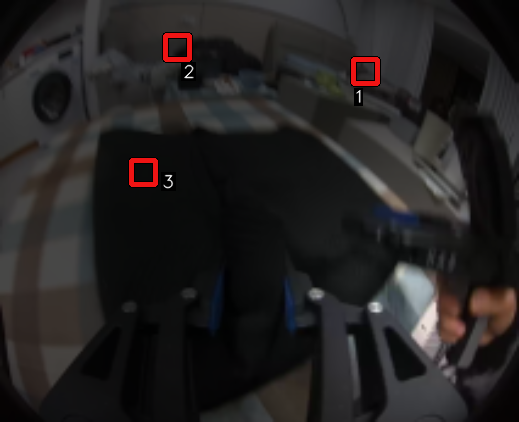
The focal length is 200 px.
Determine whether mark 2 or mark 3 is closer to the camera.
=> Mark 3.
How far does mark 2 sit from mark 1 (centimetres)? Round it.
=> ~244 cm.
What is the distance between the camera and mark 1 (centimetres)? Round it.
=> ~192 cm.
